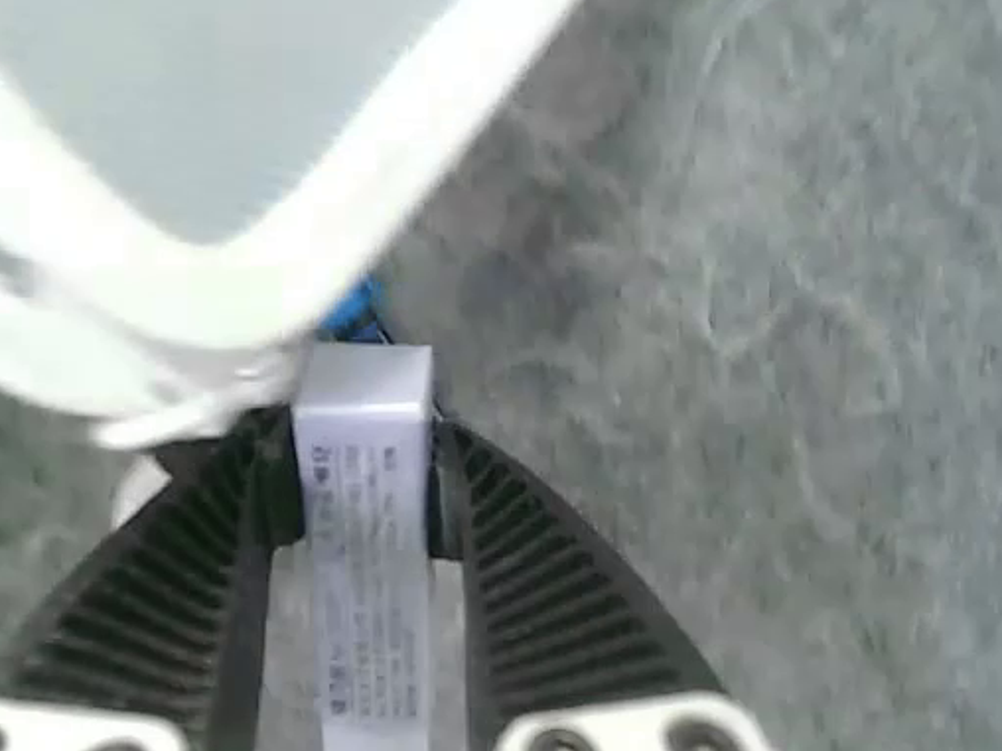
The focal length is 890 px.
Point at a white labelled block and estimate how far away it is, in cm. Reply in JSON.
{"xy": [365, 584], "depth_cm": 13.0}
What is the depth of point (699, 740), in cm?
7.7
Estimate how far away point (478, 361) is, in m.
0.219
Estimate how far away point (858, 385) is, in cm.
22.8
